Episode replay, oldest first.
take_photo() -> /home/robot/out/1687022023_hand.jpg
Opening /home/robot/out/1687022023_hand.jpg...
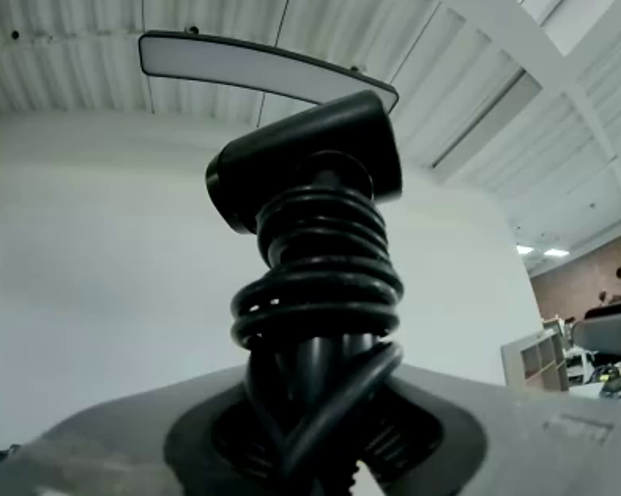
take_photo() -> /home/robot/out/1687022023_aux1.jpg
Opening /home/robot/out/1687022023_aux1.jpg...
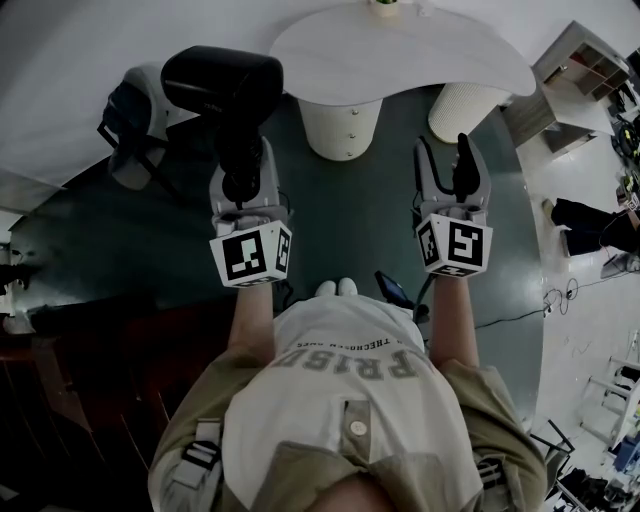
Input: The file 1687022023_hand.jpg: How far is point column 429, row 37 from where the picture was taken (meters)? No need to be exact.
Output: about 0.94 m
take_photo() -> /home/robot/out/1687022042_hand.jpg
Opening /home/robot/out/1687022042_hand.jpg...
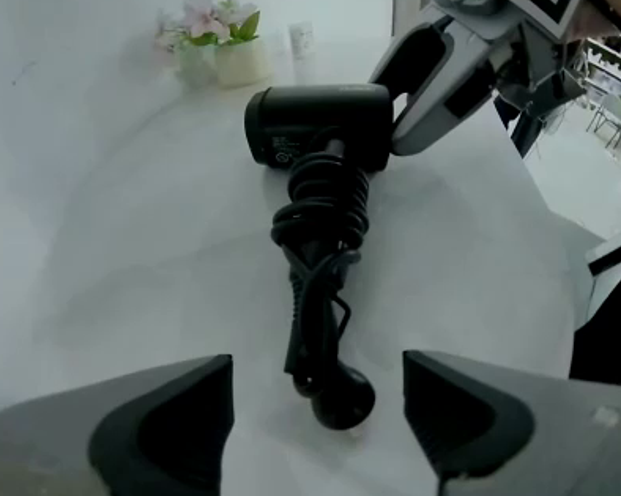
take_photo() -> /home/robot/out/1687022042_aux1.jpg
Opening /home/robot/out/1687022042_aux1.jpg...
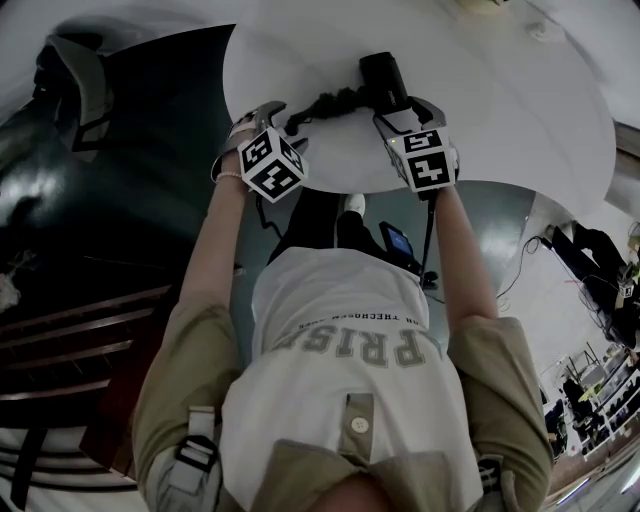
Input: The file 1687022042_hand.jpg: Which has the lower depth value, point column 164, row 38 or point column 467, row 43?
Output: point column 467, row 43
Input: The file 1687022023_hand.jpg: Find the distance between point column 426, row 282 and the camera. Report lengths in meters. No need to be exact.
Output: about 1.36 m
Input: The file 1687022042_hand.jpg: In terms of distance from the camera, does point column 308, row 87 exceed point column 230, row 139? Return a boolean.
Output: false
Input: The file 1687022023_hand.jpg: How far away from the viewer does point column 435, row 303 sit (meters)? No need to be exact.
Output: about 1.32 m
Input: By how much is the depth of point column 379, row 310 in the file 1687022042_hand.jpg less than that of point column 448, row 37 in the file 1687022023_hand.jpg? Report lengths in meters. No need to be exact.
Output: 0.78 m
